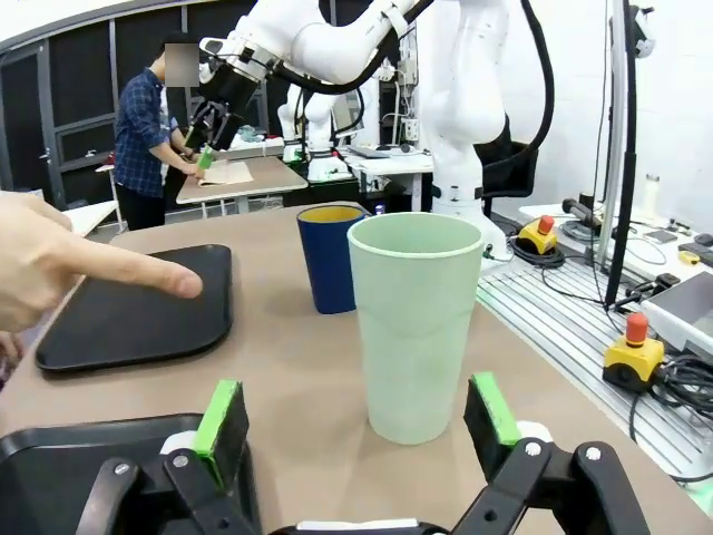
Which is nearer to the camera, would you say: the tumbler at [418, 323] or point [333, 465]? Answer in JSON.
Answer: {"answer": "tumbler at [418, 323]"}
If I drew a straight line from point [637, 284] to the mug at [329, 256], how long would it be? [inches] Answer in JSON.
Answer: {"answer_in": 29.0}
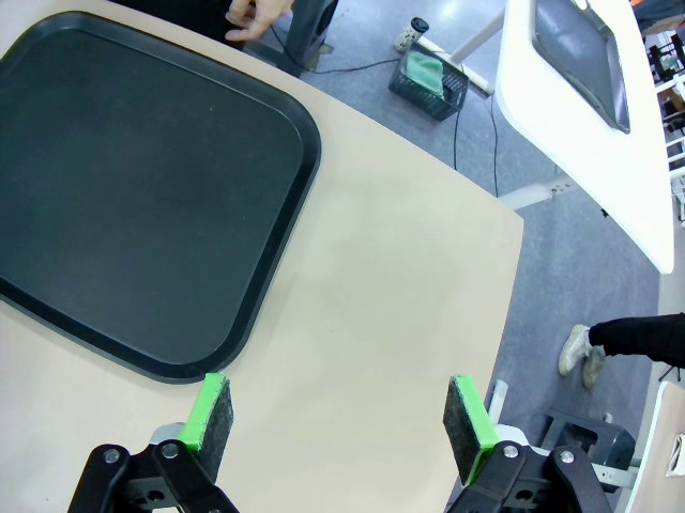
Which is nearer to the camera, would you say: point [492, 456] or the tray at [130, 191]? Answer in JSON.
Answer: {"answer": "point [492, 456]"}
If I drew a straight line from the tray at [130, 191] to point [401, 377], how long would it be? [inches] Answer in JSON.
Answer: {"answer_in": 11.4}
